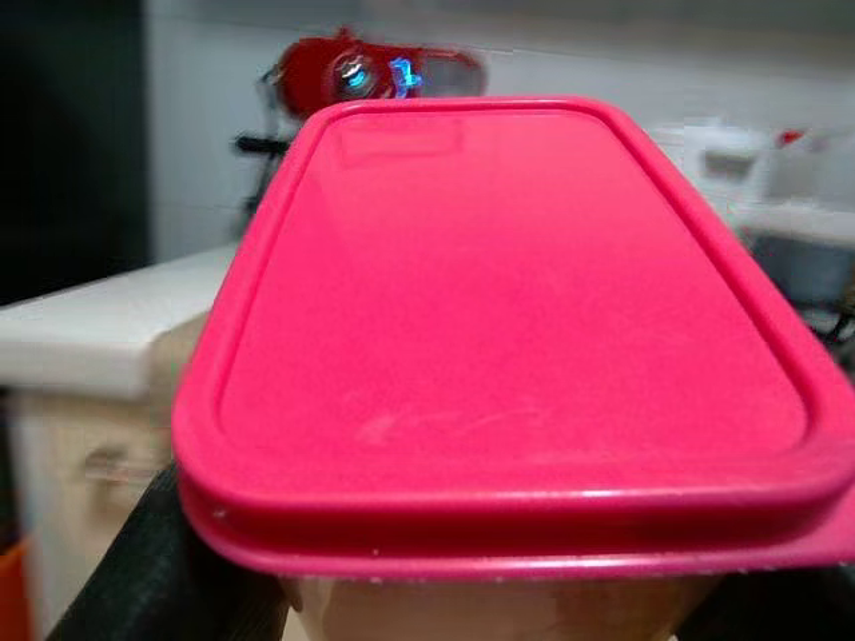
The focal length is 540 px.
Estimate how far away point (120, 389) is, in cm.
35.8
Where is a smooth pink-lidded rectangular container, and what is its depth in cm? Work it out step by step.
Position in the image: (509, 334)
Edges: (201, 338), (815, 338)
Apparent size = 815 - 201 = 614 px
Physical size ≈ 6.8 cm
Distance = focal length * physical size / apparent size = 540 * 6.8 / 614 = 6.0 cm
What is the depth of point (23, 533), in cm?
40.8
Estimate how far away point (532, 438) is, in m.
0.054
